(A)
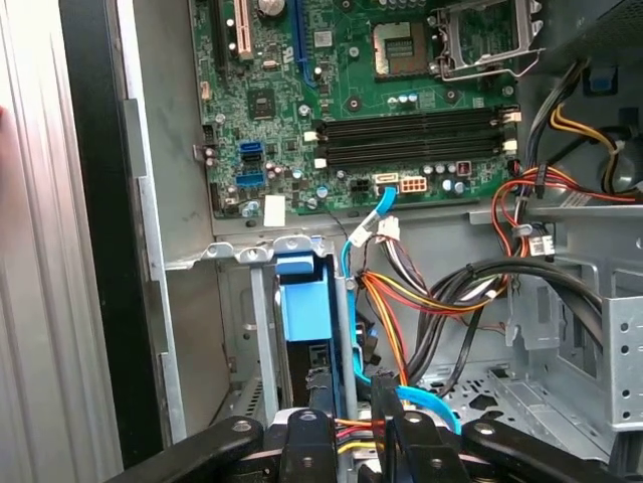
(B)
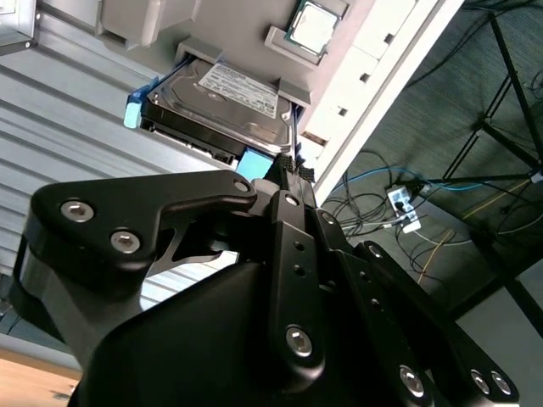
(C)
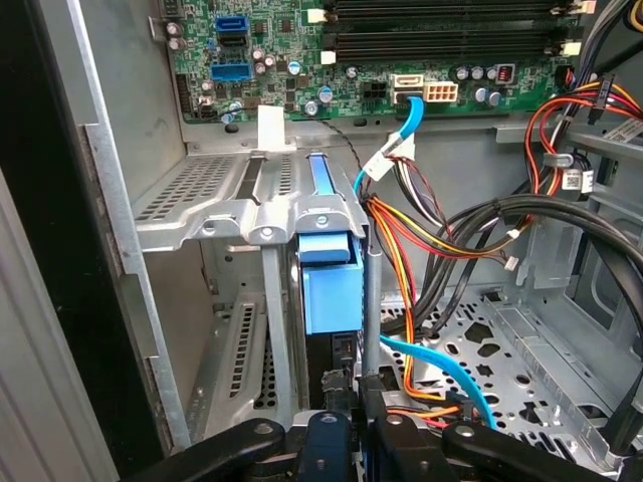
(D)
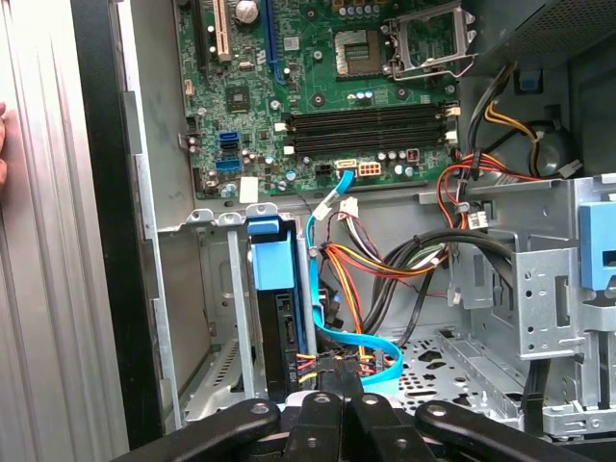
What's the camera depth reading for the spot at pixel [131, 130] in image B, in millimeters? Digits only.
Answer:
374
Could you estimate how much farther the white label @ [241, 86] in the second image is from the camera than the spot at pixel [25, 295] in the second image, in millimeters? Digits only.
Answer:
198
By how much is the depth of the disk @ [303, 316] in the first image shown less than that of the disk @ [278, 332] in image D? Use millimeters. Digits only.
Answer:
38
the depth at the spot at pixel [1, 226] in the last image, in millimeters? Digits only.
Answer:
372
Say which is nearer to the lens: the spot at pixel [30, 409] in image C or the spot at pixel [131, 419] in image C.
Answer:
spot at pixel [131, 419] in image C
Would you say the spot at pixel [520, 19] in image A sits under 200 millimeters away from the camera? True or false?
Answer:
false
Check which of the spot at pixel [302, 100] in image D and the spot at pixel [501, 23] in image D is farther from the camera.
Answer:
spot at pixel [302, 100] in image D
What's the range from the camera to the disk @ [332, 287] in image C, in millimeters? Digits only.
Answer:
141
